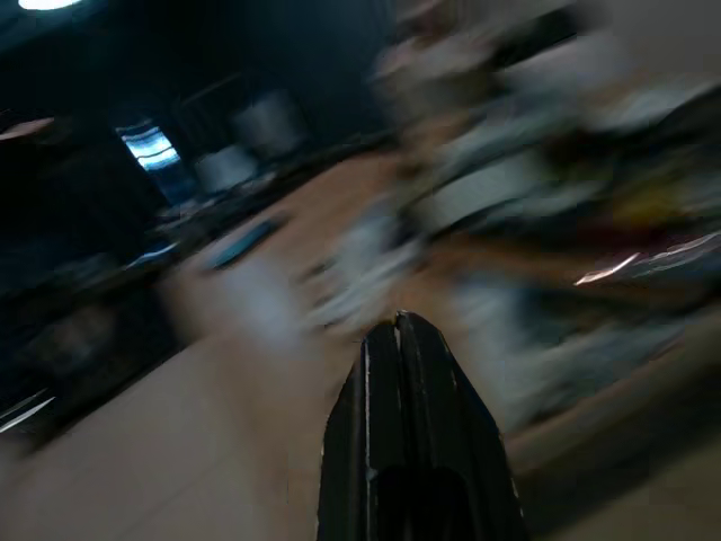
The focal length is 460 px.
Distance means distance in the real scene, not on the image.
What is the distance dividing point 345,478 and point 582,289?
0.190m

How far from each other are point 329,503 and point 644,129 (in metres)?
0.324

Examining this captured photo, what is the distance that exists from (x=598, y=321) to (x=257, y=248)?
0.614 metres

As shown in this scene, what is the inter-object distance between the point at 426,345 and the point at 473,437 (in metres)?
0.021

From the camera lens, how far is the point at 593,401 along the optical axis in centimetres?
17.7

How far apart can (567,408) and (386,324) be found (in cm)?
11.9

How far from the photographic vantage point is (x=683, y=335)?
0.181 metres

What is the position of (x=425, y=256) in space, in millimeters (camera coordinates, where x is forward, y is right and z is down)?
(319, 45, -4)

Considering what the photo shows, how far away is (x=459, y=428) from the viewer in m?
0.071

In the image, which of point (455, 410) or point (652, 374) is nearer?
point (455, 410)

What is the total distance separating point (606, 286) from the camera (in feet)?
0.711

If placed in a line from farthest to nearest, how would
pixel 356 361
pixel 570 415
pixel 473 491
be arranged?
1. pixel 570 415
2. pixel 356 361
3. pixel 473 491

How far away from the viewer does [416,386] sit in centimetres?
7.7

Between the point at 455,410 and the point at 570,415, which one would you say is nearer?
the point at 455,410

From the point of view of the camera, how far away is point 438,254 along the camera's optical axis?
0.311m

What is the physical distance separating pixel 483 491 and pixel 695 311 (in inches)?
6.75

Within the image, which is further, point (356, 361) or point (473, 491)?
point (356, 361)

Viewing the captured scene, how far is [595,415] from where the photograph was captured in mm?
176

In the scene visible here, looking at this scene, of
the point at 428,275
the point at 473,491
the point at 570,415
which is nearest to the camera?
the point at 473,491

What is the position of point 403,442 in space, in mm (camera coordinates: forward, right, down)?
(70, 6, 28)

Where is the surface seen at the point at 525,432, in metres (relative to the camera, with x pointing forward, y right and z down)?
(0.177, 0.064, 0.067)

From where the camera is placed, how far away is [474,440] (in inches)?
2.76

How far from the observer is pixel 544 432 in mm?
175
